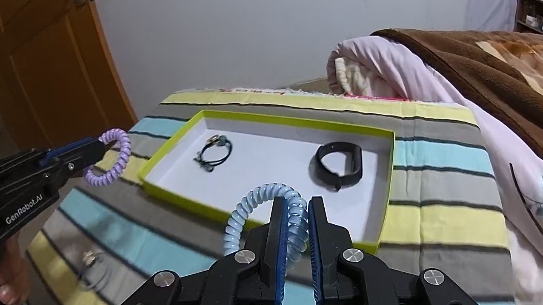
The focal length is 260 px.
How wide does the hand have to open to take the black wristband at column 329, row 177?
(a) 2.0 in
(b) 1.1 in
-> a
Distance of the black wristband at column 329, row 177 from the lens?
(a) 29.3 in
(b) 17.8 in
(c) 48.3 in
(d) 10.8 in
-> d
